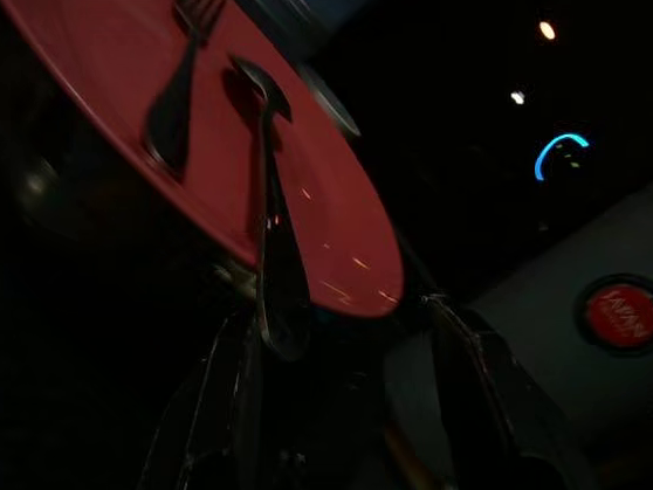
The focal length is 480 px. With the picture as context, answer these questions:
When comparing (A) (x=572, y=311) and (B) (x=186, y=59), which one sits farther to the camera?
(A) (x=572, y=311)

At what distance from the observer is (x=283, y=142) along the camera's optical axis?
0.256 meters

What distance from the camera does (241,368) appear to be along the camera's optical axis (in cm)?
8.2

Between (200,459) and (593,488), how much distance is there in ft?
0.174

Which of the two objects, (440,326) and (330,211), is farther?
(330,211)

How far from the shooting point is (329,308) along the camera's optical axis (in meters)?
0.162

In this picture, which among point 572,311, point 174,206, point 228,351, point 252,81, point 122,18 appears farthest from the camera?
point 572,311

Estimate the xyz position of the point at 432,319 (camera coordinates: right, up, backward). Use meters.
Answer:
(0.023, -0.016, -0.105)

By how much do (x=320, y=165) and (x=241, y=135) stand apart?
0.070m

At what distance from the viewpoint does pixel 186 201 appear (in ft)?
0.387

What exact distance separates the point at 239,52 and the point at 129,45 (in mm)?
100

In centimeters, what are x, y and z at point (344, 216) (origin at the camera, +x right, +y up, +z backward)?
(0.9, 1.6, -25.8)

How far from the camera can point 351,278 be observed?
21.1cm

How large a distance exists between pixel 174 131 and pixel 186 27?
0.108 meters

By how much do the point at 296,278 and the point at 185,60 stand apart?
0.402 ft

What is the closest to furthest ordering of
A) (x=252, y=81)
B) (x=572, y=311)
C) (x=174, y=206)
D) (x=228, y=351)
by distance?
(x=228, y=351), (x=174, y=206), (x=252, y=81), (x=572, y=311)

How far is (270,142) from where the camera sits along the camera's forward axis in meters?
0.195

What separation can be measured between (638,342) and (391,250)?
16.0 cm

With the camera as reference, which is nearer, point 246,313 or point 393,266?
point 246,313

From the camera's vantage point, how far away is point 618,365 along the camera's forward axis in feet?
0.914

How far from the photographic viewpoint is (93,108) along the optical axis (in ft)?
0.344

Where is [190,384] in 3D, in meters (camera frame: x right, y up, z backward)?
(-0.023, -0.023, -0.078)

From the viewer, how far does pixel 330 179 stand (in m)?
0.278
